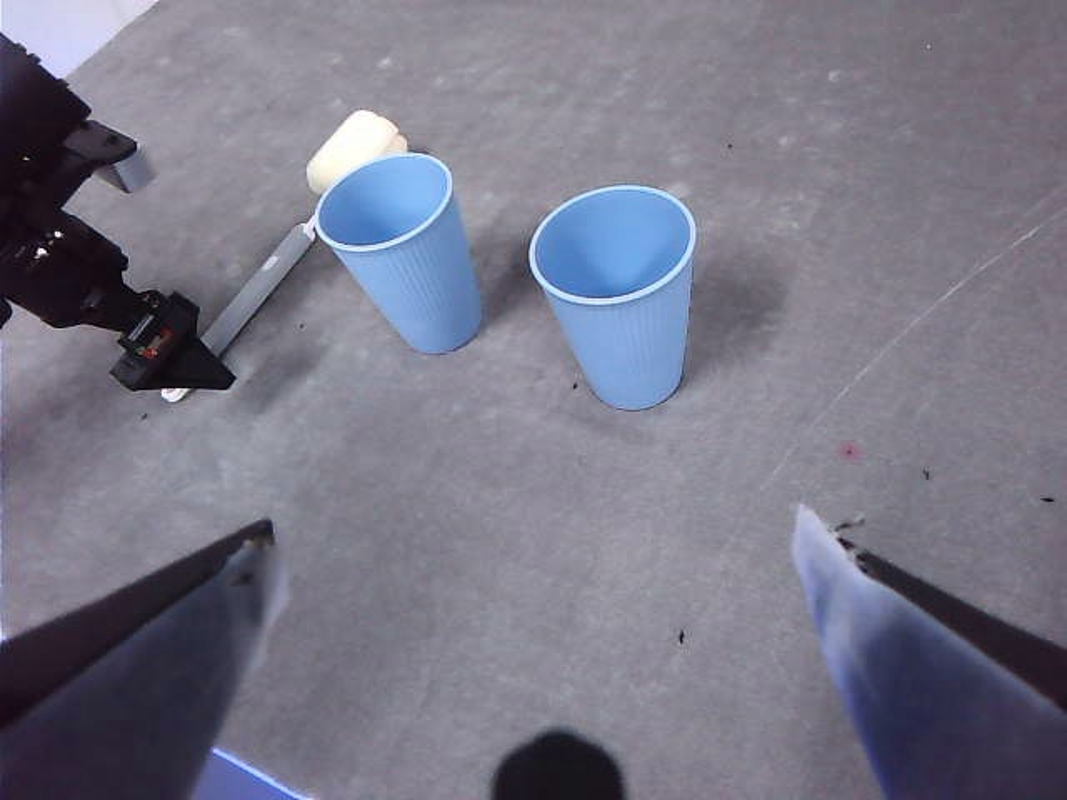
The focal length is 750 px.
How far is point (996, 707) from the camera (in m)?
0.085
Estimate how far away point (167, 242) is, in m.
0.629
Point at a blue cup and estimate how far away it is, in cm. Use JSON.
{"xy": [387, 217], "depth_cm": 46.2}
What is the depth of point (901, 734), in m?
0.103
